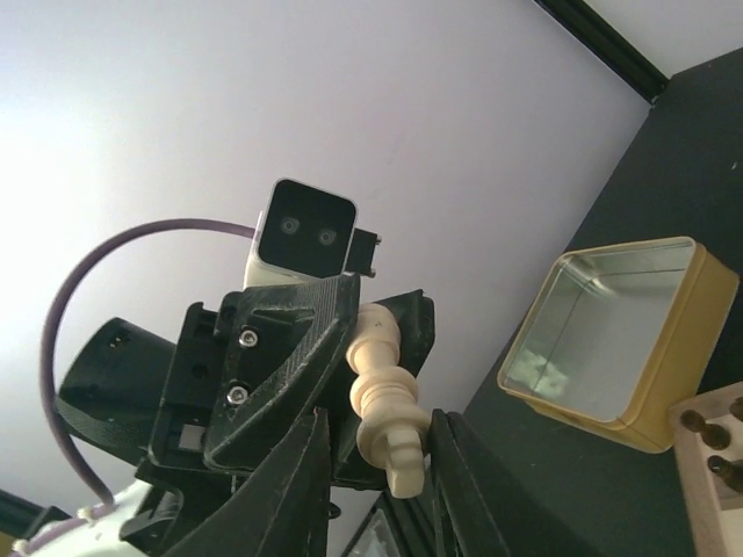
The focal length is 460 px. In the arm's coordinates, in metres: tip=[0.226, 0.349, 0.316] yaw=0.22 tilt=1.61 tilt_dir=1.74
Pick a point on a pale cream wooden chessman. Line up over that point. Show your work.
Pale cream wooden chessman: at (392, 428)
Where the gripper would land: (379, 437)
Error right in the picture ≈ 0.005 m
Error up in the picture ≈ -0.003 m
Picture right, in the arm's axes = (cos(yaw), sin(yaw)) = (cos(0.22), sin(0.22)) = (0.976, 0.218)
Picture up, in the arm's axes = (-sin(yaw), cos(yaw)) = (-0.218, 0.976)
Move = error right × picture right + error up × picture up = 0.005 × (0.976, 0.218) + (-0.003) × (-0.218, 0.976) = (0.006, -0.002) m
New position = tip + move = (0.226, 0.349) + (0.006, -0.002) = (0.232, 0.347) m
Distance to move = √(0.006² + (-0.002)²) = 0.006 m
Lined up before the move (within 0.02 m)? 0.006 < 0.02, so yes
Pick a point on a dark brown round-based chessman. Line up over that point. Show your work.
Dark brown round-based chessman: at (713, 434)
Where the gripper would land: (379, 437)
Error right in the picture ≈ 0.013 m
Error up in the picture ≈ 0.171 m
Picture right, in the arm's axes = (cos(yaw), sin(yaw)) = (cos(0.22), sin(0.22)) = (0.976, 0.218)
Picture up, in the arm's axes = (-sin(yaw), cos(yaw)) = (-0.218, 0.976)
Move = error right × picture right + error up × picture up = 0.013 × (0.976, 0.218) + 0.171 × (-0.218, 0.976) = (-0.025, 0.170) m
New position = tip + move = (0.226, 0.349) + (-0.025, 0.170) = (0.201, 0.519) m
Distance to move = √((-0.025)² + 0.170²) = 0.172 m
Lined up before the move (within 0.02 m)? 0.172 ≥ 0.02, so no
